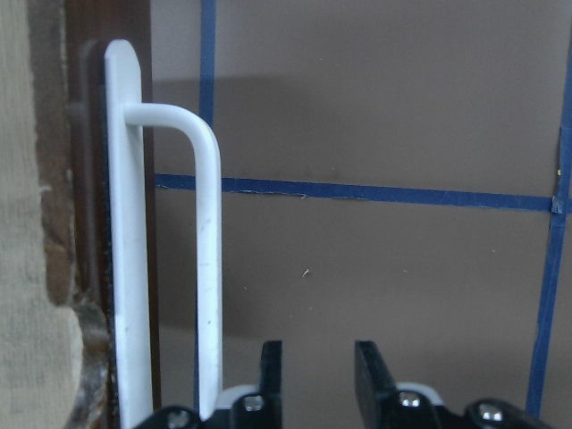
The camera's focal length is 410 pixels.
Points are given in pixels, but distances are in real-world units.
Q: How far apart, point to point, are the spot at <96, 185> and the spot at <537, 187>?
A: 26.3 centimetres.
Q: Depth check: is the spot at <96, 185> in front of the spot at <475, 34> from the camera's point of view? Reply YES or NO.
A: YES.
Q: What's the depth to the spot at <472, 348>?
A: 28.6 centimetres.
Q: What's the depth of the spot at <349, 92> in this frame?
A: 27.3 centimetres.
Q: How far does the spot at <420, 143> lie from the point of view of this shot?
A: 27.3 centimetres.
